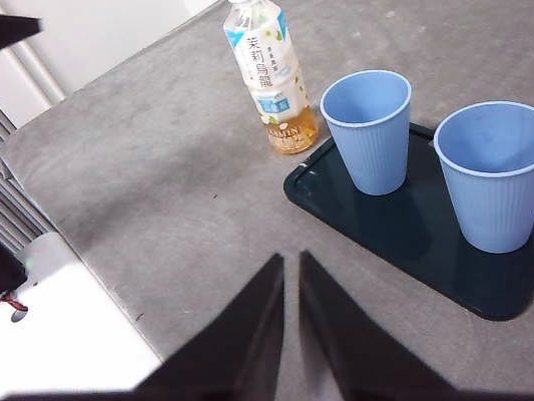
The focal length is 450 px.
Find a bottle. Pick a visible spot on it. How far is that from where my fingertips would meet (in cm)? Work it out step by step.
Where the fingertips would meet: at (293, 267), depth ≈ 12.3 cm
Bottle: at (255, 29), depth ≈ 42.8 cm
Forward = object depth − fingertip depth = 42.8 − 12.3 = 30.5 cm
Right of the fingertips ≈ -3.3 cm
Down from the fingertips ≈ -15.2 cm
Distance = √(forward² + right² + down²) = √(30.5² + (-3.3)² + (-15.2)²) = 34.2 cm
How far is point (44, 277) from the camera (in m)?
0.52
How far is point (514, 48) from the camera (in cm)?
57.2
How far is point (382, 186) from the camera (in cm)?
45.1
